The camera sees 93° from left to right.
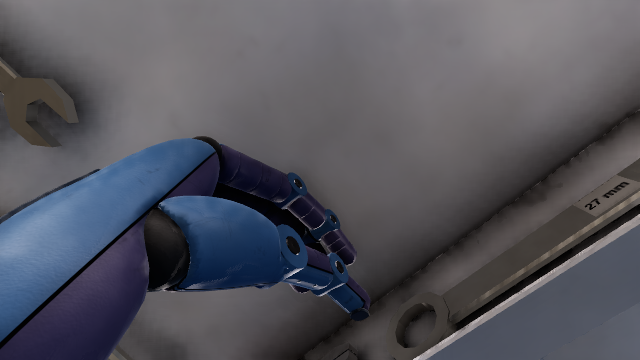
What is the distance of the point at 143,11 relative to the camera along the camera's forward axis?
217 millimetres

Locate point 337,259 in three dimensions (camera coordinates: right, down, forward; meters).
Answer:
(0.009, 0.042, 0.161)

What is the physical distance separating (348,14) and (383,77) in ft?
0.156

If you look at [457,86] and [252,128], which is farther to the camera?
[252,128]

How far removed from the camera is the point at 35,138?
22.2 centimetres

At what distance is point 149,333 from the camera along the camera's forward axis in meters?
0.298

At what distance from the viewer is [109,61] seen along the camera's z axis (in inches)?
9.01

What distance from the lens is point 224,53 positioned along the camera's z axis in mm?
220

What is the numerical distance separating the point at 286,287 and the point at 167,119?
0.558ft

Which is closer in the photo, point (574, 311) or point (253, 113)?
point (574, 311)

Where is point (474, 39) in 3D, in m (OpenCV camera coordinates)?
(0.102, -0.093, 0.202)

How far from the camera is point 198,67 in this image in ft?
0.735

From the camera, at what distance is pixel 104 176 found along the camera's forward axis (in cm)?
8.2

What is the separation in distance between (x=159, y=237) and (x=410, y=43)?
0.196 metres

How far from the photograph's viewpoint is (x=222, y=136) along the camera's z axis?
0.777 ft

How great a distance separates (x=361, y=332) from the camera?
24.6 cm

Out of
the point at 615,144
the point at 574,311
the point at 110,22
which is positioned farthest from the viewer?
the point at 110,22

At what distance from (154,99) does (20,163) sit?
0.457 feet

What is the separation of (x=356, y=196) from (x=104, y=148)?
0.682ft

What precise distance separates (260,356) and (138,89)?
25.9 cm

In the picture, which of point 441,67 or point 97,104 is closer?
point 441,67

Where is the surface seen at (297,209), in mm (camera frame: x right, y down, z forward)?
(-13, 17, 173)

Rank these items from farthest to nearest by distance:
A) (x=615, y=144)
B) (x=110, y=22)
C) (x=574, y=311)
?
(x=110, y=22), (x=615, y=144), (x=574, y=311)
